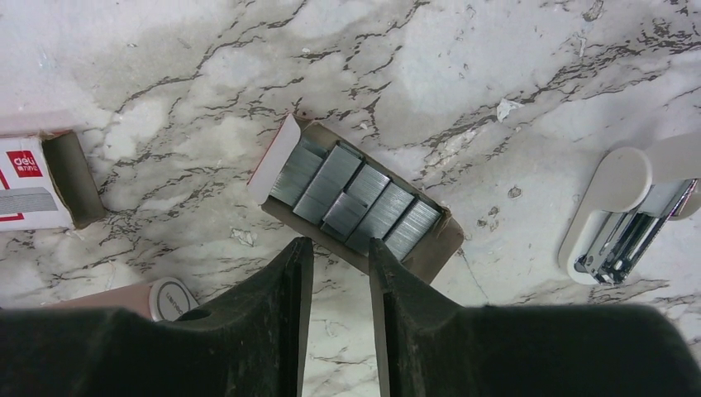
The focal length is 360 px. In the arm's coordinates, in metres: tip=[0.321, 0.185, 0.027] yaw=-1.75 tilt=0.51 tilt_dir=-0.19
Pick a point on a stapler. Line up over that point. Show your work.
Stapler: pixel (641, 194)
Spot straight below the gripper: (340, 239)
Gap right in the image ≈ 0.111 m
Gap up in the image ≈ 0.026 m
Image right, in the arm's axes = (cos(yaw), sin(yaw)) = (cos(-1.75), sin(-1.75)) = (-0.178, -0.984)
Image up, in the arm's axes = (-sin(yaw), cos(yaw)) = (0.984, -0.178)
Move = gap right · image right + gap up · image up = 0.111 · (-0.178, -0.984) + 0.026 · (0.984, -0.178) = (0.006, -0.114) m
Goal = tip + move = (0.321, 0.185) + (0.006, -0.114) = (0.327, 0.071) m
Length of the move = √(0.006² + (-0.114)²) = 0.114 m
Lined up already (within 0.02 m)? 0.114 ≥ 0.02, so no
